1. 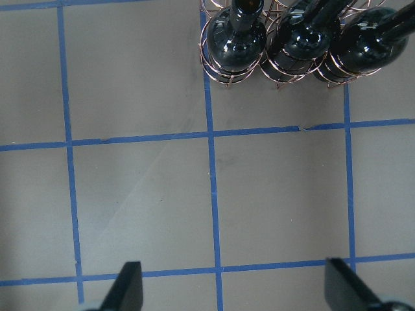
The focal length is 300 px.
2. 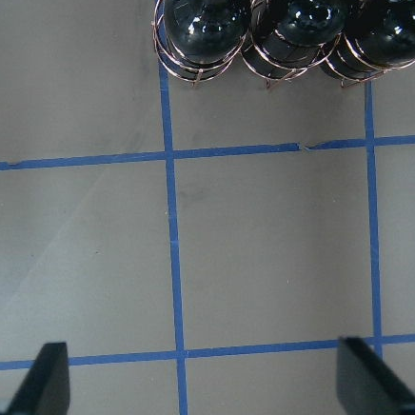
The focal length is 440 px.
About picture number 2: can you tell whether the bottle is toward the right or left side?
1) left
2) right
2
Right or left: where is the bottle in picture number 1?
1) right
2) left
1
